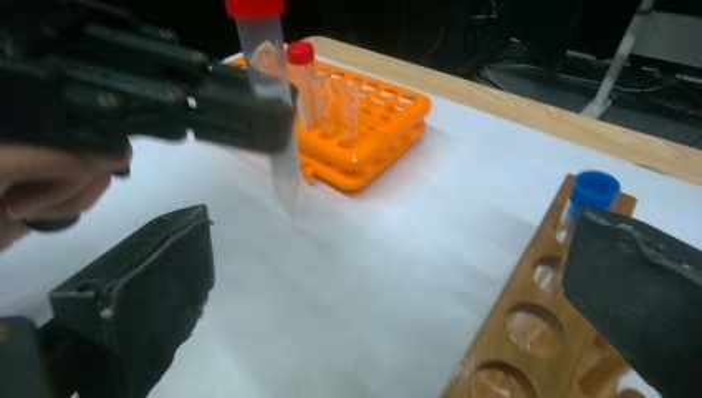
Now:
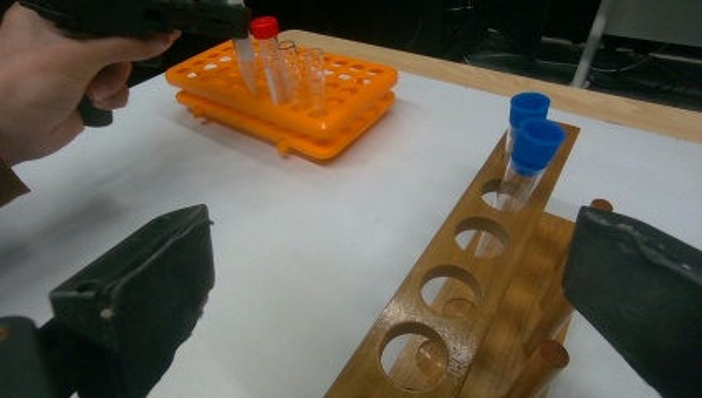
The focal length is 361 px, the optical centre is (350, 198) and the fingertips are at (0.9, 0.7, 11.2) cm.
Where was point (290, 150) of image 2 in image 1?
[315, 176]
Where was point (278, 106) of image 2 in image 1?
[307, 132]
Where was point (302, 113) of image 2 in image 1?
[331, 141]
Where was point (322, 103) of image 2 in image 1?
[353, 132]
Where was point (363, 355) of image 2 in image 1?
out of view
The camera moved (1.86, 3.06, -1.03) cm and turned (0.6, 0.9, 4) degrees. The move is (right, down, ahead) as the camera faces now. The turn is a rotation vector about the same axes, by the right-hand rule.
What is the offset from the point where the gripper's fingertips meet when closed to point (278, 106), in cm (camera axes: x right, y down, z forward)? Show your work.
In image 1: (307, 132)
Lens distortion: small
With the camera's turn undone = (307, 132) rotated by (-0.6, -0.9, -4) degrees = (297, 139)
Disparity in y = 139 - 106 = 33 px
Pixels from centre = 139 - 198 = -59 px
Depth = (focal length · move down - pixels from centre · move ahead) / disparity = (361 · 3.06 - (-59) · (-1.03)) / 33 = (1104.66 - 60.77) / 33 = 1043.89 / 33 = 31.6 cm
Right of the camera = (x - centre x) · depth / focal length = (278 - 350) · 31.6 / 361 = -6.3 cm
Down from the camera = (y - centre y) · depth / focal length = (106 - 198) · 31.6 / 361 = -8.1 cm
Offset = (right, down, depth) - fingertips = (-6.3, -8.1, 31.6) - (0.9, 0.7, 11.2) = (-7.2, -8.8, 20.4) cm
Would the fingertips close on that exact spot? no
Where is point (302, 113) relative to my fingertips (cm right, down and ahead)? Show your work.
In image 1: (331, 141)
Lens distortion: small
With the camera's turn undone = (331, 141) rotated by (-0.6, -0.9, -4) degrees = (322, 146)
Disparity in y = 146 - 113 = 33 px
Pixels from centre = 146 - 198 = -52 px
Depth = (focal length · move down - pixels from centre · move ahead) / disparity = (361 · 3.06 - (-52) · (-1.03)) / 33 = (1104.66 - 53.56) / 33 = 1051.1 / 33 = 31.9 cm
Right of the camera = (x - centre x) · depth / focal length = (302 - 350) · 31.9 / 361 = -4.2 cm
Down from the camera = (y - centre y) · depth / focal length = (113 - 198) · 31.9 / 361 = -7.5 cm
Offset = (right, down, depth) - fingertips = (-4.2, -7.5, 31.9) - (0.9, 0.7, 11.2) = (-5.1, -8.2, 20.7) cm
Would the fingertips close on that exact spot? no
